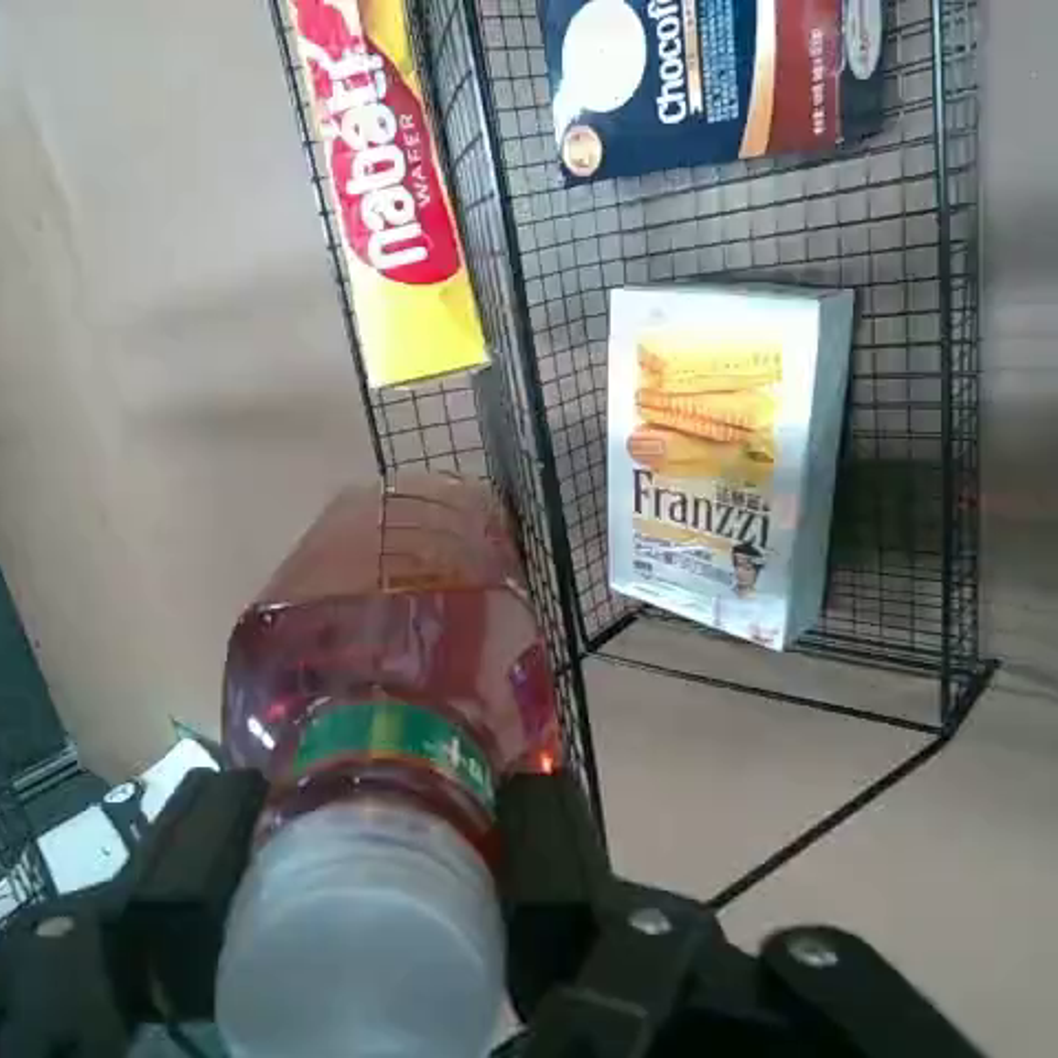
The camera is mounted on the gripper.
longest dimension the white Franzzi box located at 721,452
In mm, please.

158 millimetres.

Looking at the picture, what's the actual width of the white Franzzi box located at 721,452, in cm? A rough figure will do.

10 centimetres.

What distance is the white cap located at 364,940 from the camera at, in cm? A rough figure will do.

10 centimetres.

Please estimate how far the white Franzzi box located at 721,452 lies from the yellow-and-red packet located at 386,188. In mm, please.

209 millimetres.

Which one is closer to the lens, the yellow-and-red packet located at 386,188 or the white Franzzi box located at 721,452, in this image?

The yellow-and-red packet.

